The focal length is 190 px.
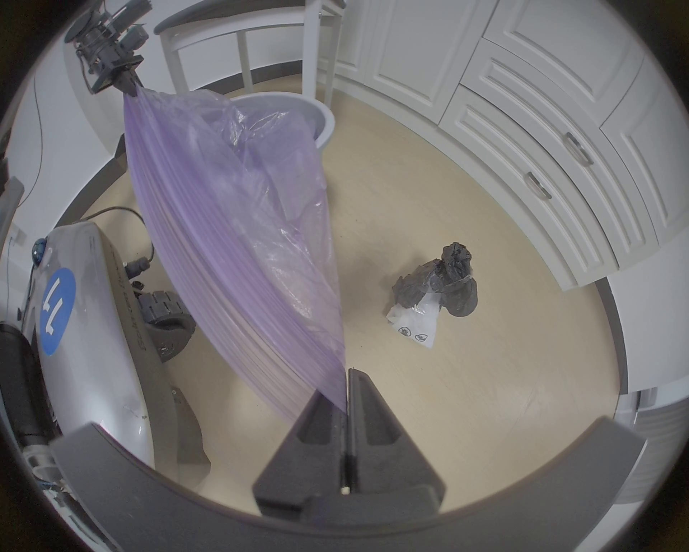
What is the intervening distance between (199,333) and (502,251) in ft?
2.633

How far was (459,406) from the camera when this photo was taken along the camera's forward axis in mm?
305

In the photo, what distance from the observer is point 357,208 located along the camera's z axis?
0.435 m

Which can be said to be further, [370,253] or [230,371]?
[370,253]

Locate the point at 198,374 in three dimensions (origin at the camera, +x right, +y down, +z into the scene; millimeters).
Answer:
(-277, 186, 270)

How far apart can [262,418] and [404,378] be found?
26.9 cm

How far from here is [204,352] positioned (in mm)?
286

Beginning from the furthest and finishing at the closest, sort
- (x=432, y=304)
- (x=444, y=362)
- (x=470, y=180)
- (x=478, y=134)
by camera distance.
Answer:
(x=470, y=180) → (x=478, y=134) → (x=444, y=362) → (x=432, y=304)

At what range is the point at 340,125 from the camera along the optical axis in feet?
1.855

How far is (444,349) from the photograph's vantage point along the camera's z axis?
344 millimetres

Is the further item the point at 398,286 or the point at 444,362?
the point at 444,362

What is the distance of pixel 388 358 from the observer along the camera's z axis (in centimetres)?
32.6

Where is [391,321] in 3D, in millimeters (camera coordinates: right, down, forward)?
(83, 80, 320)

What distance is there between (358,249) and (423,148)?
0.530 metres

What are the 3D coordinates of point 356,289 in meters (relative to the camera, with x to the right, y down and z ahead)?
(0.022, 0.027, 0.364)

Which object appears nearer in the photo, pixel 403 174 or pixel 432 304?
pixel 432 304

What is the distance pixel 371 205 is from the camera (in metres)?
0.443

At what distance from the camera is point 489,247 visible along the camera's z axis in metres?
0.456

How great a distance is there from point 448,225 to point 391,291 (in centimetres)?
26.8

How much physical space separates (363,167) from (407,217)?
0.669 feet

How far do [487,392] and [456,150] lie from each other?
77.2 cm

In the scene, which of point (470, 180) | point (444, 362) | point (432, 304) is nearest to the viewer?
point (432, 304)

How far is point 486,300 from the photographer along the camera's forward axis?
0.396 metres
